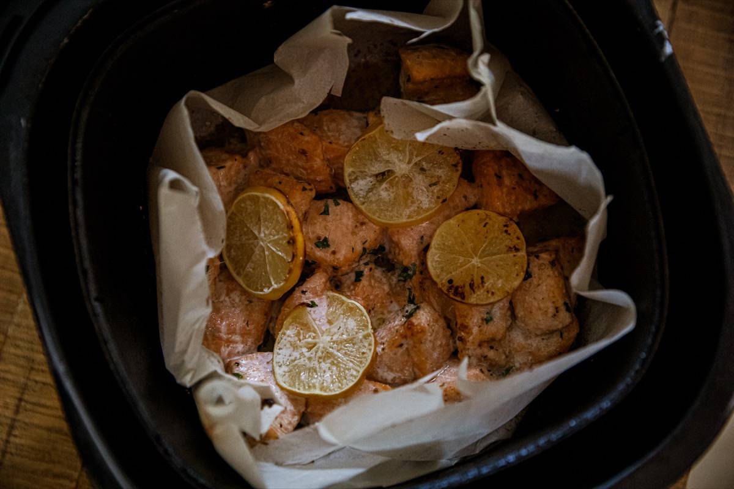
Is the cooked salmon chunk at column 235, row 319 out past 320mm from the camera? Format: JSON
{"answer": true}
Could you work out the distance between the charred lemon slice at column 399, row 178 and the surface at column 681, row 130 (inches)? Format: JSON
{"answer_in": 4.9}
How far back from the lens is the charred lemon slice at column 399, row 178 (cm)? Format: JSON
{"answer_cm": 41.1}
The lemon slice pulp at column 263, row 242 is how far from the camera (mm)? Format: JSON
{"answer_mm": 407}
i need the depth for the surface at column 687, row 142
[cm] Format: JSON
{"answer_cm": 36.5}
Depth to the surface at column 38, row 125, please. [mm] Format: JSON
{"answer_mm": 361}
